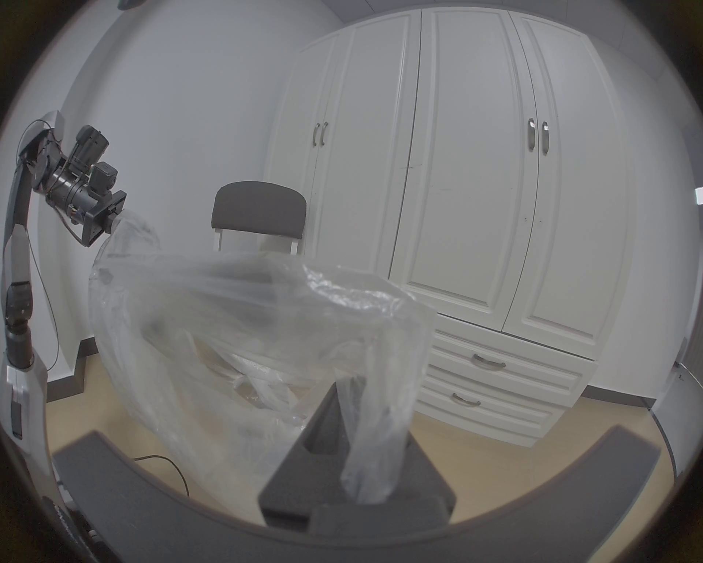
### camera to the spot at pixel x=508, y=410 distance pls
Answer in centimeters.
It's roughly 46.9 centimeters from the lens.

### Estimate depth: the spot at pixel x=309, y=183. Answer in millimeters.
Its depth is about 757 millimeters.

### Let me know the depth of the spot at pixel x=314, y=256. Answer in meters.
Maybe 0.802 meters.

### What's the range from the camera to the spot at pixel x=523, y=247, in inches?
Close to 16.4 inches.

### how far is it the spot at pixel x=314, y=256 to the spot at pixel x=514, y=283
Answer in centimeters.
That's roughly 72.9 centimeters.

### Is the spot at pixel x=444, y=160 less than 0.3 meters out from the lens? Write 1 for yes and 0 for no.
0

